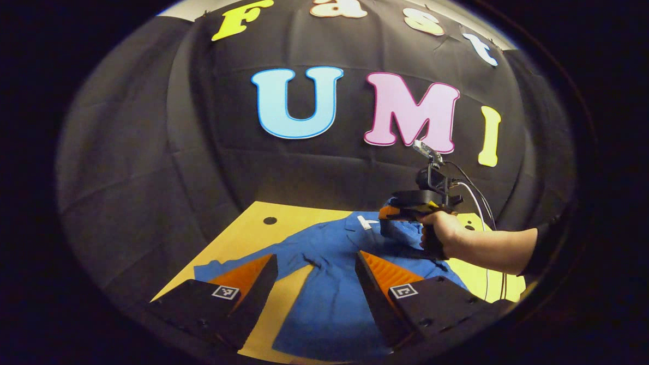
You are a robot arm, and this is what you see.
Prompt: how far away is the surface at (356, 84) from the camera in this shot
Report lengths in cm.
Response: 50.6 cm.

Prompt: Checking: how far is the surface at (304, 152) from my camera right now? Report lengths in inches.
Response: 24.9 in.

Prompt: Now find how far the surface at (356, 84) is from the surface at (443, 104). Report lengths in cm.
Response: 34.1 cm.

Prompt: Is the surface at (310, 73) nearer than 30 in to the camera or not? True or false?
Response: True.

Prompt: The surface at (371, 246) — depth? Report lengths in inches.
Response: 19.3 in.

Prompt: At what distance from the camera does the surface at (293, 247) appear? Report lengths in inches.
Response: 19.0 in.

